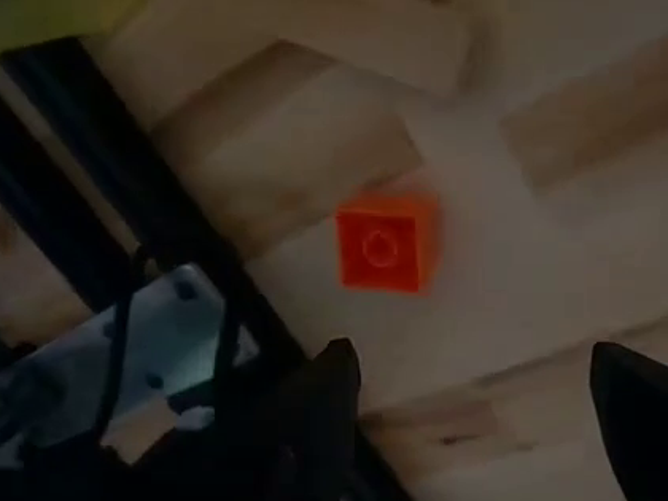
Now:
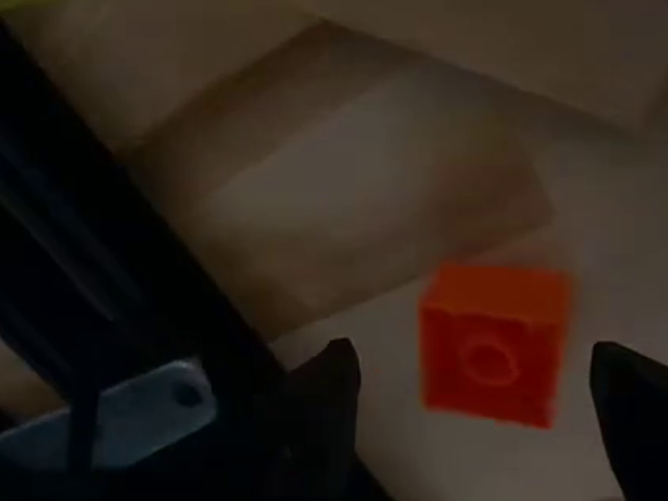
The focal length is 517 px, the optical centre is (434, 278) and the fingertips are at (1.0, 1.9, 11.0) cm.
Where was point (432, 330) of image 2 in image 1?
[344, 230]
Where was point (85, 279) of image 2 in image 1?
[122, 212]
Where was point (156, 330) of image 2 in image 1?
[169, 245]
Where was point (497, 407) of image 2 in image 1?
[386, 282]
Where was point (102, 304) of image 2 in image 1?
[132, 230]
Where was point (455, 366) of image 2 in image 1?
[360, 255]
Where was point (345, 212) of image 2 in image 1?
[292, 164]
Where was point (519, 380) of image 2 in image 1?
[400, 262]
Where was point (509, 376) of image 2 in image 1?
[394, 259]
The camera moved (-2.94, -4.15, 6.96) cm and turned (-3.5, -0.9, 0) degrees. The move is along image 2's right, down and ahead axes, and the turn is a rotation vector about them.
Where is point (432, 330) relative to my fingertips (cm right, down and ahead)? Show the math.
Match in image 1: (344, 230)
Lens distortion: small
Corrected for the turn = (344, 230) rotated by (3.5, 0.9, 0) degrees = (352, 198)
Disparity in y = 198 - 330 = -132 px
Pixels from centre = 198 - 278 = -80 px
Depth = (focal length * move down - pixels from centre * move ahead) / disparity = (517 * (-4.15) - (-80) * 6.96) / (-132) = (-2145.55 - (-556.8)) / (-132) = -1588.75 / (-132) = 12.0 cm
Right of the camera = (x - centre x) * depth / focal length = (432 - 434) * 12.0 / 517 = 0.0 cm
Down from the camera = (y - centre y) * depth / focal length = (330 - 278) * 12.0 / 517 = 1.2 cm
Offset = (right, down, depth) - fingertips = (0.0, 1.2, 12.0) - (1.0, 1.9, 11.0) = (-1.0, -0.7, 1.0) cm
Would closing now pinch that exact spot? maybe
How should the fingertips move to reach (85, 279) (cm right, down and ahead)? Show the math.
Match in image 1: (122, 212)
Lens distortion: small
Corrected for the turn = (122, 212) rotated by (3.5, 0.9, 0) degrees = (130, 180)
Disparity in y = 180 - 279 = -99 px
Pixels from centre = 180 - 278 = -98 px
Depth = (focal length * move down - pixels from centre * move ahead) / disparity = (517 * (-4.15) - (-98) * 6.96) / (-99) = (-2145.55 - (-682.08)) / (-99) = -1463.47 / (-99) = 14.8 cm
Right of the camera = (x - centre x) * depth / focal length = (85 - 434) * 14.8 / 517 = -10.0 cm
Down from the camera = (y - centre y) * depth / focal length = (279 - 278) * 14.8 / 517 = 0.0 cm
Offset = (right, down, depth) - fingertips = (-10.0, 0.0, 14.8) - (1.0, 1.9, 11.0) = (-11.0, -1.9, 3.8) cm
Would closing now pinch that exact spot? no
